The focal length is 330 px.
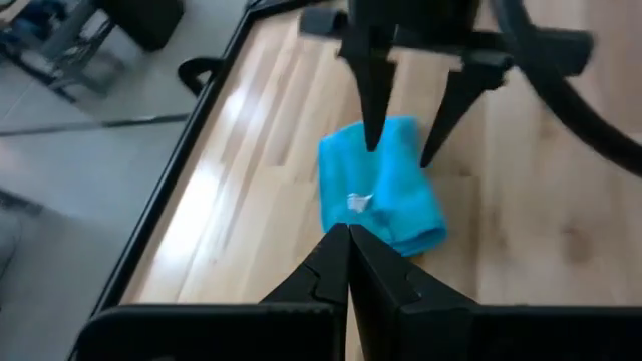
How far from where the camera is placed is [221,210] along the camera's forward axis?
0.42 m

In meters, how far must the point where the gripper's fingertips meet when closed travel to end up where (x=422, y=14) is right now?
0.17

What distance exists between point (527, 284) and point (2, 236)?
3.03 metres

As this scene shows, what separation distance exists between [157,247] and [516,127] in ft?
1.48

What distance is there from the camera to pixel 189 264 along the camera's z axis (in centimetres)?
39.8

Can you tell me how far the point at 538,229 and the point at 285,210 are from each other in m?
0.25

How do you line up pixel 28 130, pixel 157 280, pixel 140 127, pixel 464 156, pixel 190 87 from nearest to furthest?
pixel 464 156
pixel 157 280
pixel 190 87
pixel 140 127
pixel 28 130

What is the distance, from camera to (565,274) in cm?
24.0

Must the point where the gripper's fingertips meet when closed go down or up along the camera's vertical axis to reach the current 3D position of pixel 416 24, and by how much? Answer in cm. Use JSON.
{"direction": "up", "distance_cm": 12.5}

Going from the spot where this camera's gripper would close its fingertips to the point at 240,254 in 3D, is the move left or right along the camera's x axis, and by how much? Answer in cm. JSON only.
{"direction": "left", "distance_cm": 10.6}

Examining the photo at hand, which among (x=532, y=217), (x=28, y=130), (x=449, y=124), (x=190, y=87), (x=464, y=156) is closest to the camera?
(x=449, y=124)

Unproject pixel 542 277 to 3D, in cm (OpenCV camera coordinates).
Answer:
(16.7, 7.1, 24.5)

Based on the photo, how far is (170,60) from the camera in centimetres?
269.6

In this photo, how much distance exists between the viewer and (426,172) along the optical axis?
328mm

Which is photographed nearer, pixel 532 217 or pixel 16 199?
pixel 532 217

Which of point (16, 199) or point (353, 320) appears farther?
point (16, 199)

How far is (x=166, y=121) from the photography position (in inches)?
87.90

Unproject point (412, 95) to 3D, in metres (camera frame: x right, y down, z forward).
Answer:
(0.106, -0.105, 0.385)

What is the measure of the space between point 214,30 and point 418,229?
2899mm

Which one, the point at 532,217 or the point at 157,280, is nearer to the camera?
the point at 532,217

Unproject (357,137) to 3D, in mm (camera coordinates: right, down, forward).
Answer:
(38, -51, 360)

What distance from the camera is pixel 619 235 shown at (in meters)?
0.24

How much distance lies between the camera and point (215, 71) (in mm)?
562

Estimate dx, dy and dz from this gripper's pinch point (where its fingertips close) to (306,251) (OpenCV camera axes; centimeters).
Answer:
(-2.8, 5.2, 23.2)

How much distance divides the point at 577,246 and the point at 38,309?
7.956 ft

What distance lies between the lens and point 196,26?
2852 millimetres

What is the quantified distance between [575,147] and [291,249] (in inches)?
11.14
